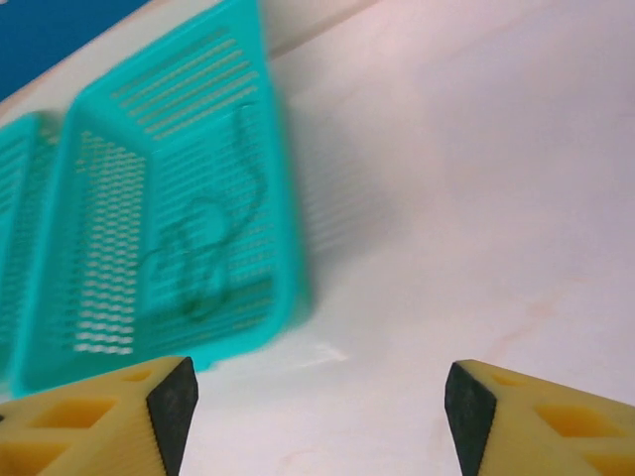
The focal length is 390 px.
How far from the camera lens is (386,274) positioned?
1.038 ft

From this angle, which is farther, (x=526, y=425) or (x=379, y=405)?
(x=379, y=405)

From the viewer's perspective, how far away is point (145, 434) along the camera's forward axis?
70 millimetres

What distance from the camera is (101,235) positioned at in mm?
407

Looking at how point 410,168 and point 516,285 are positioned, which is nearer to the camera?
point 516,285

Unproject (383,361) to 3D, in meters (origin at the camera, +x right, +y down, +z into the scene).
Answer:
(0.051, 0.092, 0.292)

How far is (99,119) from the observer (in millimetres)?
458

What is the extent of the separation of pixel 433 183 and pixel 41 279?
0.356 m

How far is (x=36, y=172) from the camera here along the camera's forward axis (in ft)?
1.500

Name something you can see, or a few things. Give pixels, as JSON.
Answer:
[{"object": "dark cable", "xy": [208, 247]}]

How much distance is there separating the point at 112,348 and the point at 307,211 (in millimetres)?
227

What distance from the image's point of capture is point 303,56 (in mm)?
463

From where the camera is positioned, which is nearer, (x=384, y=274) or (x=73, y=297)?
(x=384, y=274)

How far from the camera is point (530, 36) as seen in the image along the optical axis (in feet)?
1.125

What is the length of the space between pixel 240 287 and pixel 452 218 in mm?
201

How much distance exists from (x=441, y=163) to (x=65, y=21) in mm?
421

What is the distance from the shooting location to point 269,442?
1.002 ft

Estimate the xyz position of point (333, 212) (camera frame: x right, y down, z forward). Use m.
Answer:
(0.017, -0.023, 0.361)
